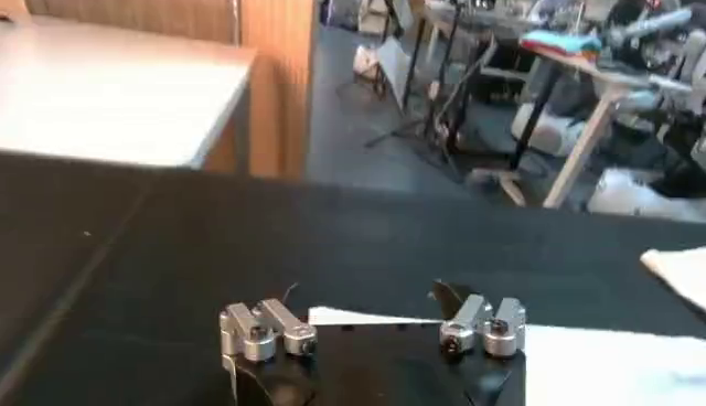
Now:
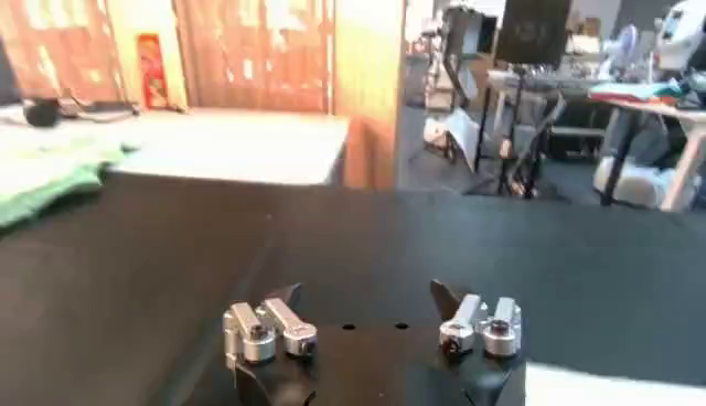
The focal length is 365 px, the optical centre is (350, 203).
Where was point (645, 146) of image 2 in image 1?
[559, 93]
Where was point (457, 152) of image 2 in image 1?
[386, 87]
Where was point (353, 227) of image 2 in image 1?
[215, 248]
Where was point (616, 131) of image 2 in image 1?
[537, 77]
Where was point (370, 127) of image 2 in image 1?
[280, 65]
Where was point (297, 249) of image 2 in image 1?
[114, 299]
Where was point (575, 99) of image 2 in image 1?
[506, 44]
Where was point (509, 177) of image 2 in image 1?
[435, 120]
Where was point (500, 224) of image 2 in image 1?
[414, 237]
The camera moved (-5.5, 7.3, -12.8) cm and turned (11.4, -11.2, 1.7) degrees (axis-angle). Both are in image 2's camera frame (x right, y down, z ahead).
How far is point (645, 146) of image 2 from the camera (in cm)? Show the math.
Match in image 1: (559, 93)
Lens distortion: small
With the camera's turn undone = (559, 93) rotated by (-11.4, 11.2, -1.7) degrees = (652, 151)
Shift in x = 652 - 645 = 7 px, too small to triangulate
Depth by eye ≈ 266.9 cm
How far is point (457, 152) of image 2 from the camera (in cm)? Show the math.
Match in image 1: (386, 87)
Lens distortion: small
With the camera's turn undone = (386, 87) rotated by (-11.4, 11.2, -1.7) degrees = (455, 158)
Shift in y = 158 - 152 = 6 px, too small to triangulate
Depth by eye ≈ 354.4 cm
